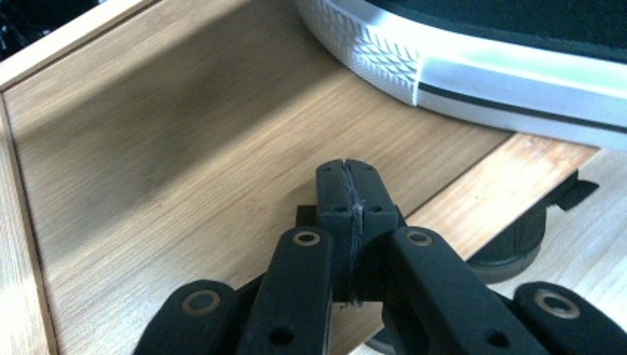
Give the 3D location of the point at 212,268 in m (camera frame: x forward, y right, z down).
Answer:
(0.114, -0.036, 0.032)

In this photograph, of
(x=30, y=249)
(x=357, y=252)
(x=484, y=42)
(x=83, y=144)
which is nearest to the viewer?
(x=357, y=252)

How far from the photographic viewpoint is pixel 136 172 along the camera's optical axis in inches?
5.42

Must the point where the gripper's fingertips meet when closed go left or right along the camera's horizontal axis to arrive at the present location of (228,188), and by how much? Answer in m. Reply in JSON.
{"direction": "left", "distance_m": 0.043}

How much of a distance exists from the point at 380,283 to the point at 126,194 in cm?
11.1

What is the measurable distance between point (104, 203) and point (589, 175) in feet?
1.178

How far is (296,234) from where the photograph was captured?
7.3 cm

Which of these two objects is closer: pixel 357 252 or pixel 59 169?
pixel 357 252

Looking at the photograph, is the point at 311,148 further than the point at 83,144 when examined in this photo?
No

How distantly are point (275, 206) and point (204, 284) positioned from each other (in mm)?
60

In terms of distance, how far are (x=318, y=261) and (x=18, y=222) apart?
141 mm

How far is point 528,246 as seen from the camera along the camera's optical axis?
21.9 cm

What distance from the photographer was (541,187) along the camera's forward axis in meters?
0.105

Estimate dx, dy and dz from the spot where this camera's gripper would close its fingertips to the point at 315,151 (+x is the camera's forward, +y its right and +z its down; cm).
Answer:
(1.4, -0.9, -1.8)

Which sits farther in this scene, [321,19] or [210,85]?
[210,85]

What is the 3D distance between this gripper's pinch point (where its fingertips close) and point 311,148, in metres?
0.026

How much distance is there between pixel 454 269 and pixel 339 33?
9.9 cm

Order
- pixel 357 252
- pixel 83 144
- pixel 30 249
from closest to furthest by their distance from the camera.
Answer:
pixel 357 252, pixel 30 249, pixel 83 144

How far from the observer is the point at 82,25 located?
187mm

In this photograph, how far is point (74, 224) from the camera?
0.432 feet

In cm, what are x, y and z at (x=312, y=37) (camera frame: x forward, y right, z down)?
(15.6, 0.0, -6.8)

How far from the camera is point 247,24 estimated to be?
0.551ft

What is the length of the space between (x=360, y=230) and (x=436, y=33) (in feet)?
0.229

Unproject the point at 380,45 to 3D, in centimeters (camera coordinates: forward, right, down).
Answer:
(11.3, 2.4, -4.7)

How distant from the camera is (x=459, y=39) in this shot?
10.0cm

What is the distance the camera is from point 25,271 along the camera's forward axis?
0.398 ft

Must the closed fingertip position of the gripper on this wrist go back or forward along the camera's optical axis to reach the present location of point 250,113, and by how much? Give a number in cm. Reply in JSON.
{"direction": "forward", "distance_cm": 2.8}
